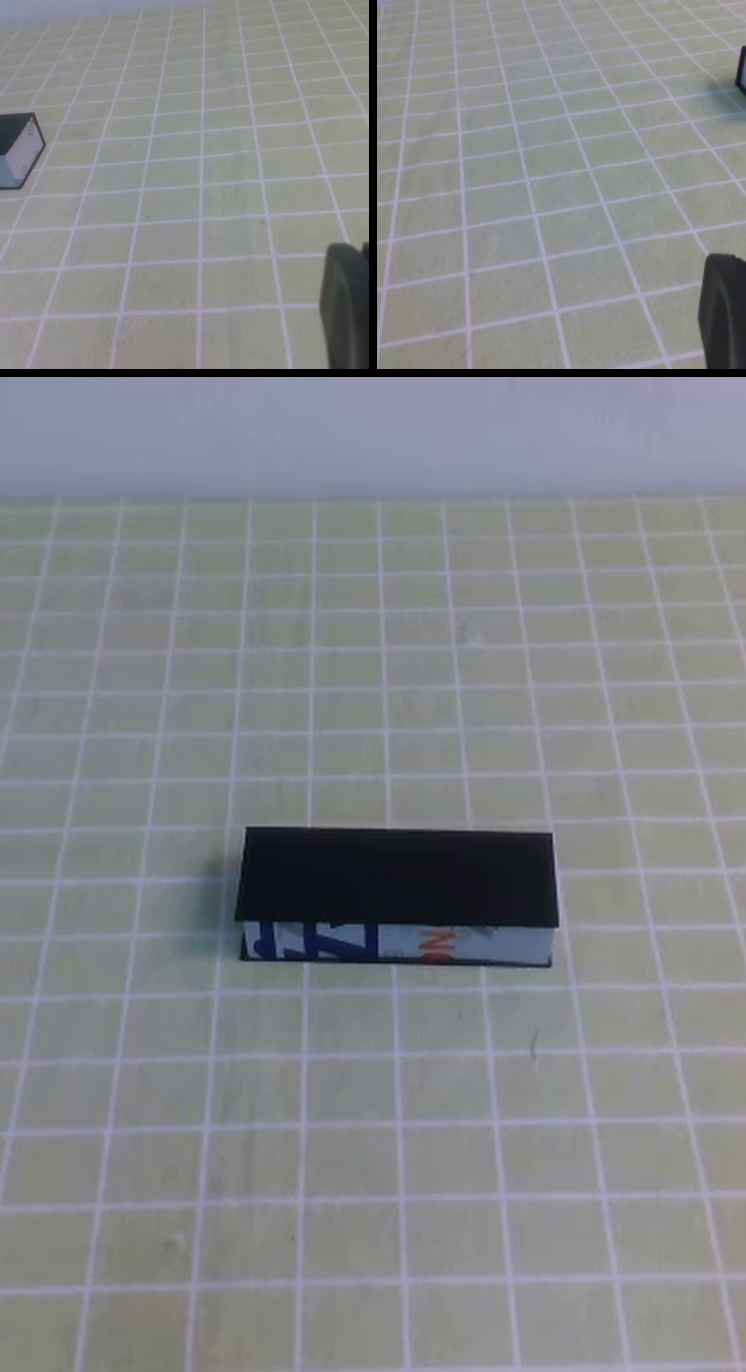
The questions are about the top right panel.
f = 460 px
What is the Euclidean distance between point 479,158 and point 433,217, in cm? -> about 7.0 cm
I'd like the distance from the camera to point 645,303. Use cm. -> about 24.6 cm
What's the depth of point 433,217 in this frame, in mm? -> about 310 mm
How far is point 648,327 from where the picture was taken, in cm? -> about 23.5 cm
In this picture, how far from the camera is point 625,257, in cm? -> about 27.2 cm
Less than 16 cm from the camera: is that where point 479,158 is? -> no
